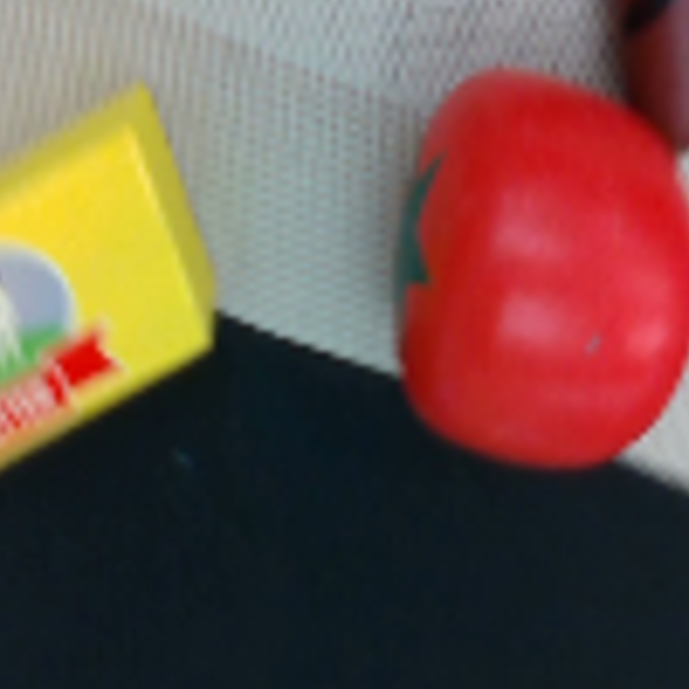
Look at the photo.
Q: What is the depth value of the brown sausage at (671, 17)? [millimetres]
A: 159 mm.
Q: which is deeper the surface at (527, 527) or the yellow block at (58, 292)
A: The surface at (527, 527).
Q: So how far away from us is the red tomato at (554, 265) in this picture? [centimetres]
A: 14.7 cm.
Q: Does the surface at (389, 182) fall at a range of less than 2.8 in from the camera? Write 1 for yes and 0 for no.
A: 0
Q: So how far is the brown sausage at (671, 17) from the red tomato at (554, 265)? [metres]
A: 0.044 m.
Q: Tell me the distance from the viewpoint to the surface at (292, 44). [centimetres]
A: 16.7 cm.
